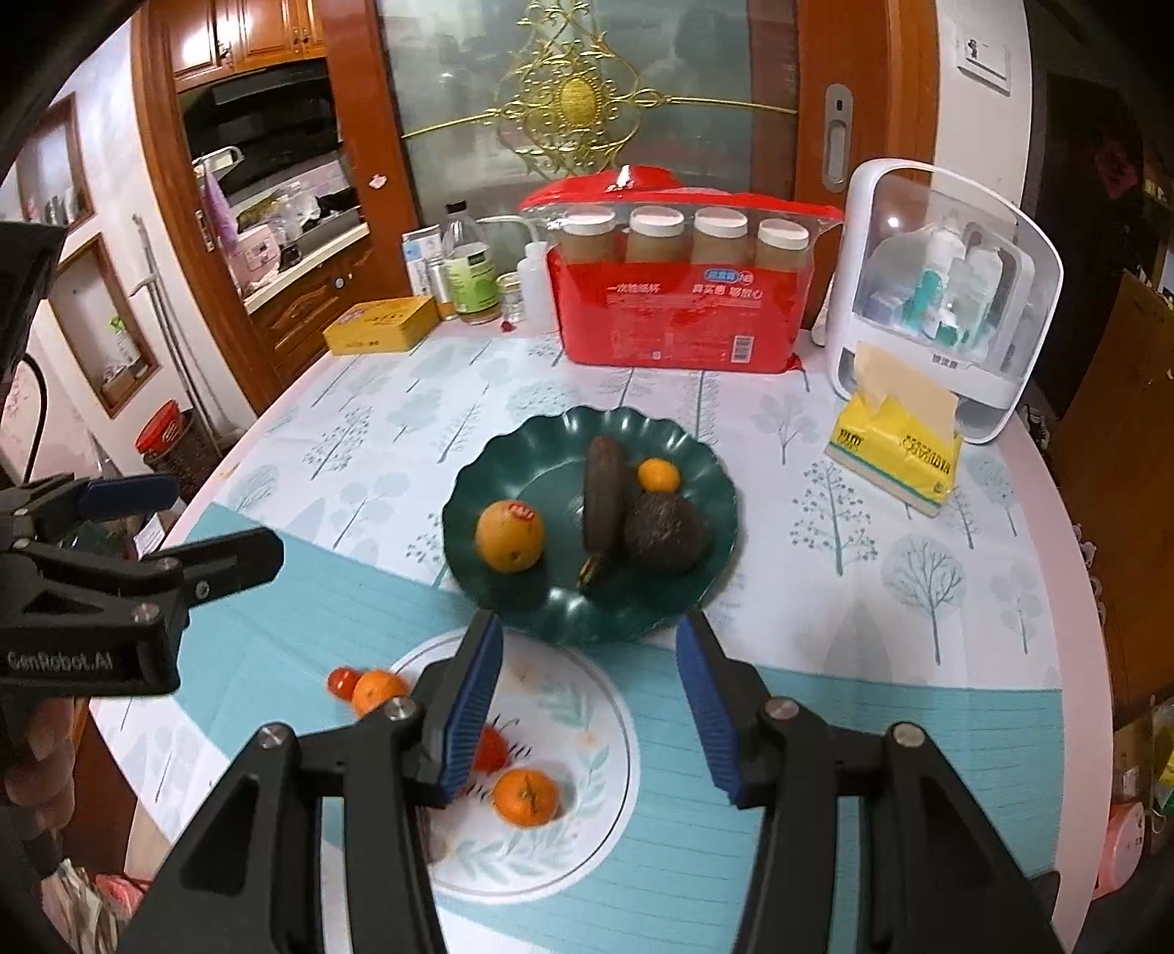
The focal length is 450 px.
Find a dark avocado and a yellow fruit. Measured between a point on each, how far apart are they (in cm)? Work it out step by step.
Dark avocado: pixel (666, 538), depth ≈ 30.2 cm
Yellow fruit: pixel (511, 534), depth ≈ 31.7 cm
Difference in the image plane ≈ 10.8 cm
Depth difference = 31.7 - 30.2 = 1.5 cm
Total distance = √(difference in the image plane² + depth difference²) = √(10.8² + 1.5²) = 10.9 cm
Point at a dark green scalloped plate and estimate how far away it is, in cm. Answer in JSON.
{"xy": [536, 465], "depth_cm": 41.8}
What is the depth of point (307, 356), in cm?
131.7
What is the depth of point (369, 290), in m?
1.528
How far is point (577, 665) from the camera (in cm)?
30.1
